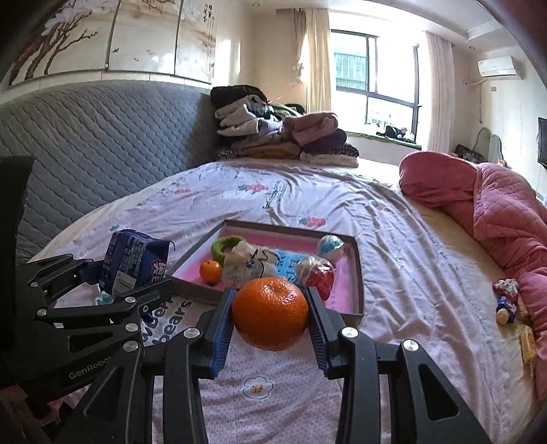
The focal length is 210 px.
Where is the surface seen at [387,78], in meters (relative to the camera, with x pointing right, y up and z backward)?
(1.920, 2.657, -2.303)

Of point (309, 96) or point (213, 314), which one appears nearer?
point (213, 314)

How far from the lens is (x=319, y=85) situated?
2080 millimetres

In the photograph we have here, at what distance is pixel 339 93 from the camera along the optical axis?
268.5 cm

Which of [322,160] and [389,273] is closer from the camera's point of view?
[389,273]

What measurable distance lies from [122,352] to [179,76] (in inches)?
70.05

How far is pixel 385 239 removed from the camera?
466mm

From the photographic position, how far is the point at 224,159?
135.6 centimetres

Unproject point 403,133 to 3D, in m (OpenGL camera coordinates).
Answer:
(1.997, 1.600, -2.417)

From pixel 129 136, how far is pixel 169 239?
67.5 centimetres

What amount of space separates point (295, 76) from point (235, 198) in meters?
2.545

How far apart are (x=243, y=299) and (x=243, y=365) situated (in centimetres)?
16.7

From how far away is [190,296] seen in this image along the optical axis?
1.000ft

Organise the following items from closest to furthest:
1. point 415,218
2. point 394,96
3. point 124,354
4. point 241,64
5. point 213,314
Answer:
point 124,354, point 213,314, point 415,218, point 241,64, point 394,96

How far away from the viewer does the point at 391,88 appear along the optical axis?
2.368 m

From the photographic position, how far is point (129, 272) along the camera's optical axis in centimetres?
12.8

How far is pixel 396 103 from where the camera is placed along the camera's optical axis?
97.42 inches

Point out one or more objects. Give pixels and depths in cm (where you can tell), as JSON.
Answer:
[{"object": "blue-white ball", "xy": [330, 247], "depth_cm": 34.7}, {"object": "orange", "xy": [270, 313], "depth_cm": 9.1}, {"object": "green ring", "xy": [226, 245]}, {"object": "pink quilt", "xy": [496, 212]}, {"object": "white drawstring pouch", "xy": [248, 265], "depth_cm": 33.0}, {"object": "grey tray", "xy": [357, 273], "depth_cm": 33.6}]
